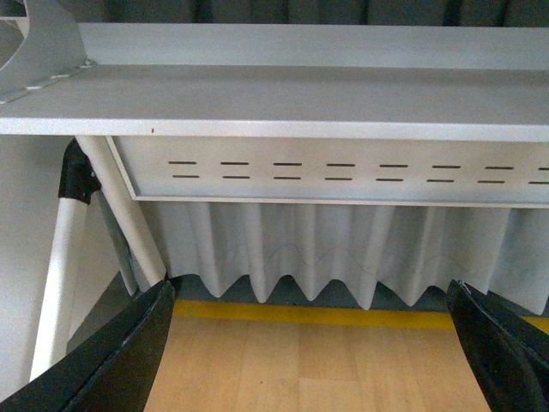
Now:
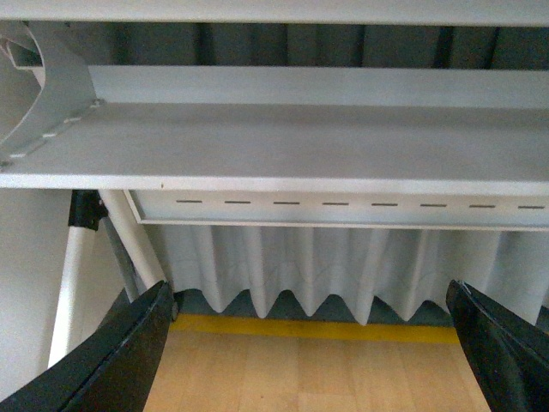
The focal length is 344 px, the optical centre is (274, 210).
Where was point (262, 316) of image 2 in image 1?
[261, 301]
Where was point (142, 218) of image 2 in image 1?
[137, 194]
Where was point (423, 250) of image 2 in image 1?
[428, 232]
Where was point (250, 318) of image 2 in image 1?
[250, 304]
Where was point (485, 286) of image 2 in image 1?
[492, 271]
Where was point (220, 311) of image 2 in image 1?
[218, 296]
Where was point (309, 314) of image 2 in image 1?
[310, 299]
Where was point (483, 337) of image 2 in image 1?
on the gripper
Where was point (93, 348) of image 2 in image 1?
on the gripper
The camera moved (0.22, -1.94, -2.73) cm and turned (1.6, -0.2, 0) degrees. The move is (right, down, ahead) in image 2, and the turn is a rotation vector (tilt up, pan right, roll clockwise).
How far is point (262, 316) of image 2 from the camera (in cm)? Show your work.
In image 1: (261, 301)
Lens distortion: small
Corrected for the turn = (261, 301) rotated by (-1.6, 0.2, 0) degrees = (262, 311)
Disparity in y = 311 − 316 = -5 px, too small to triangulate
Depth by eye ≈ 80.1 cm
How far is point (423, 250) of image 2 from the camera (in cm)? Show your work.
In image 1: (428, 232)
Lens distortion: small
Corrected for the turn = (428, 232) rotated by (-1.6, 0.2, 0) degrees = (430, 242)
Disparity in y = 242 − 250 = -8 px, too small to triangulate
Depth by eye ≈ 70.6 cm
